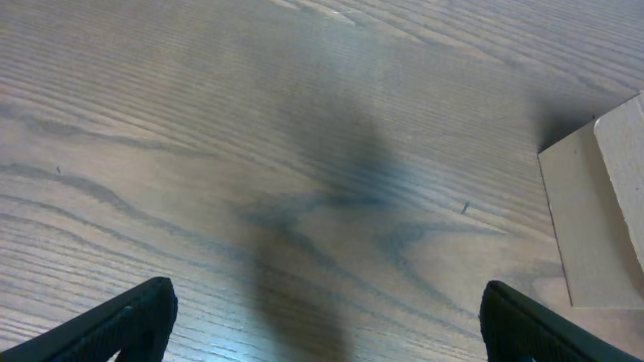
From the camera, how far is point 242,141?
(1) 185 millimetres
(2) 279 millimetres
(2)
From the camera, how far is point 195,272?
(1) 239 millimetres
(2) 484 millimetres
(1)
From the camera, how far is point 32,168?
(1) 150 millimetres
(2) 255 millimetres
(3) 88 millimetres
(2)
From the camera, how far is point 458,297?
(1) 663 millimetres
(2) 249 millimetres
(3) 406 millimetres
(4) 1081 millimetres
(2)
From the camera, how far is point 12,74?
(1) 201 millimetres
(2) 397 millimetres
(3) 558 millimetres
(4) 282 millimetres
(4)
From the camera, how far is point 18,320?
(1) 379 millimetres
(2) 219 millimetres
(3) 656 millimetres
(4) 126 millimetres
(2)
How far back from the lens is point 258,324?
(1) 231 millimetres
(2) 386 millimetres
(1)
